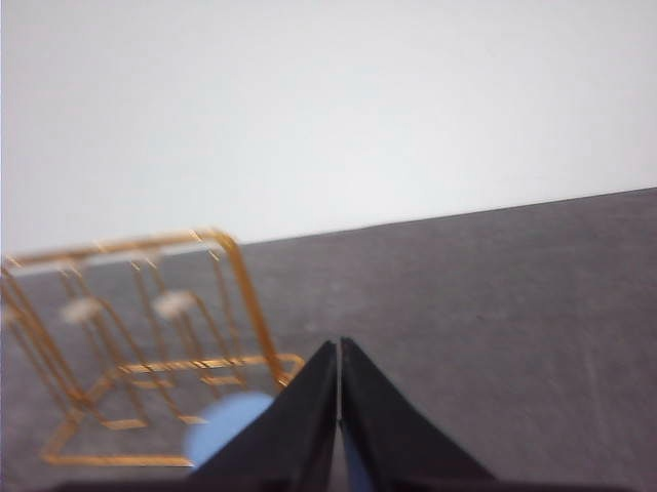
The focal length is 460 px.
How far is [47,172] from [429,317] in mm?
678

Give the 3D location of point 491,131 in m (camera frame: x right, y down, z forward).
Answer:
(0.218, -0.161, 0.661)

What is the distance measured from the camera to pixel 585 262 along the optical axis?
1.730 ft

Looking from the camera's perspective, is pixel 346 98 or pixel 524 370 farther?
pixel 346 98

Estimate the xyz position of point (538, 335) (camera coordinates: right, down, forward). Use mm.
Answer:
(187, 85, 434)

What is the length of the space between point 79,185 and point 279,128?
36.3 cm

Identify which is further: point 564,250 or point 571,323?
point 564,250

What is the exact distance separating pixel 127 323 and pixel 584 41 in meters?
0.70

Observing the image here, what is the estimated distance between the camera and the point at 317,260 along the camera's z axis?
690 mm

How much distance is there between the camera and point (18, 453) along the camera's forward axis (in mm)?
437

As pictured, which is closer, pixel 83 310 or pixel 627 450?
pixel 627 450

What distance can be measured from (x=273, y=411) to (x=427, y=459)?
3.0 cm

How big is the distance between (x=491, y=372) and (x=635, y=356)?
11.6 centimetres

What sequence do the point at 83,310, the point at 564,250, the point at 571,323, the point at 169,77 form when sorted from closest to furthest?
the point at 83,310, the point at 571,323, the point at 564,250, the point at 169,77

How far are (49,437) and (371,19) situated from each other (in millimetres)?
605

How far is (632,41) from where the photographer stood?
0.59 metres

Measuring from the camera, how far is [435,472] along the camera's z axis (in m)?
0.07

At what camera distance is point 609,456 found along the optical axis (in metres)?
0.31

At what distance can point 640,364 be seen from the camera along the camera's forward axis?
1.232 ft

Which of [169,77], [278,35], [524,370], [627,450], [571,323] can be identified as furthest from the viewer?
[169,77]

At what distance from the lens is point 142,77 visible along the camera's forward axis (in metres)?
0.69

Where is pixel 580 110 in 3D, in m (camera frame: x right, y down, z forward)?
(0.328, -0.182, 0.631)

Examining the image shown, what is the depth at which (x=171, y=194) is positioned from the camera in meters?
0.77
